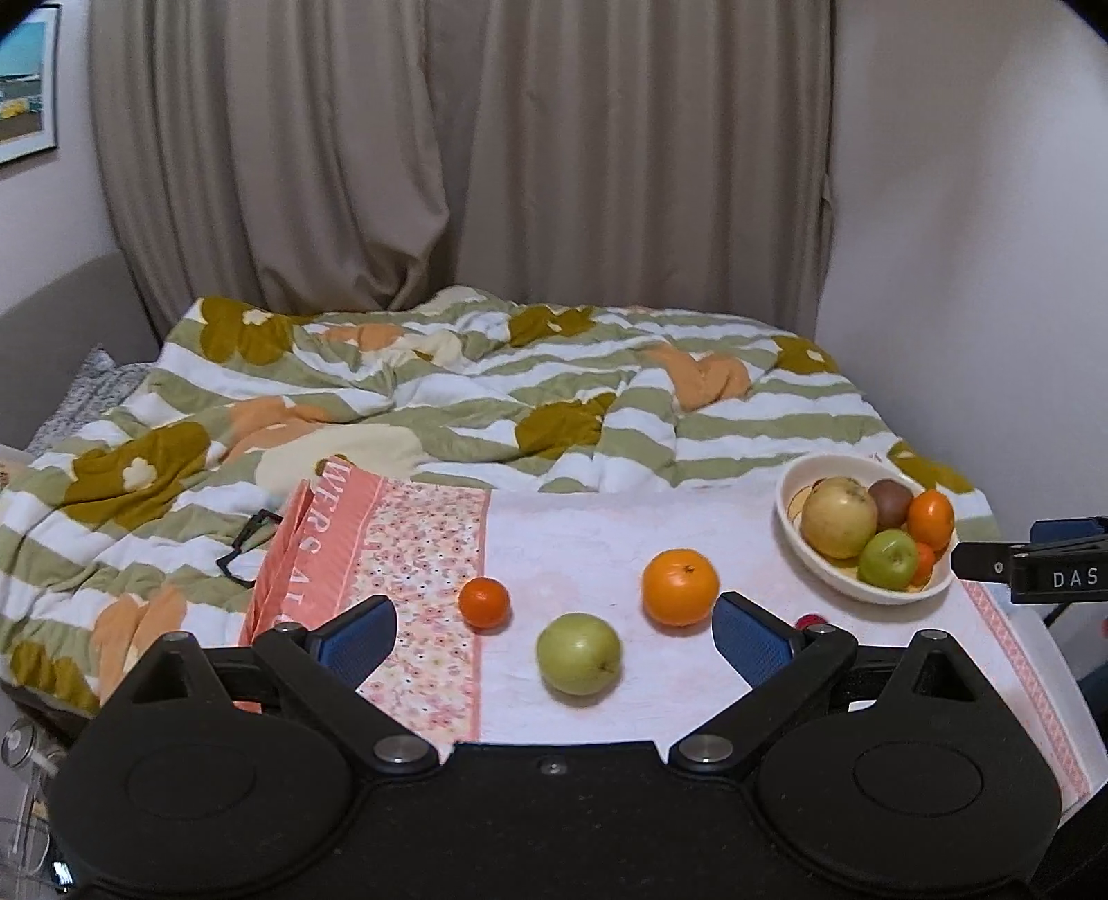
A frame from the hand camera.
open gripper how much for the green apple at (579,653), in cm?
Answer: 5.5cm
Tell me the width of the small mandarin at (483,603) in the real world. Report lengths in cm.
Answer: 3.8cm
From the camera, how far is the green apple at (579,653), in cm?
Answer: 30.5cm
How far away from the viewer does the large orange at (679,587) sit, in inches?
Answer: 13.7in
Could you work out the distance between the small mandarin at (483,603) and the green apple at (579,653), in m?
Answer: 0.085m
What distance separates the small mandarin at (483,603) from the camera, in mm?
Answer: 356mm
